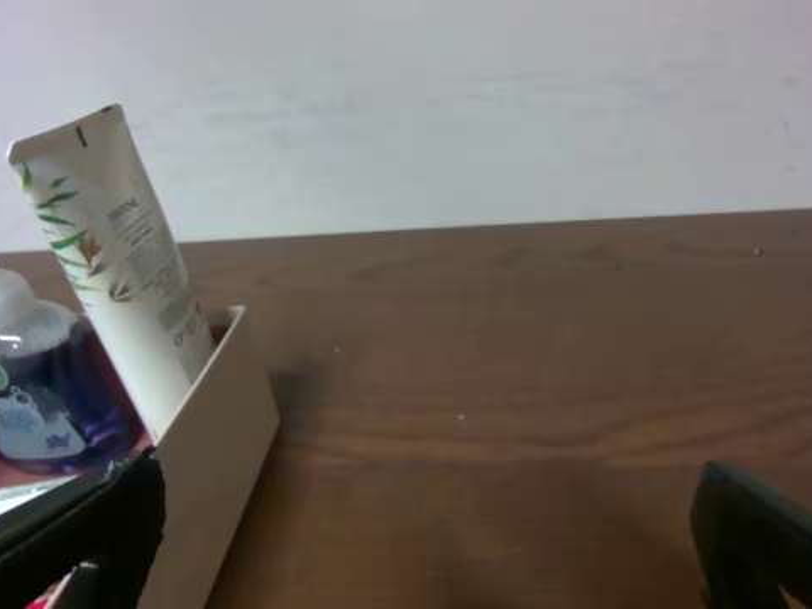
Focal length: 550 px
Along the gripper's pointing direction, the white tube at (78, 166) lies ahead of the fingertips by 16 cm.
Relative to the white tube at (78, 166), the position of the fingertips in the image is lower.
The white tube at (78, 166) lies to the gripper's left.
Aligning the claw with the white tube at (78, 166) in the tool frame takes 14 cm to the left and 3 cm up.
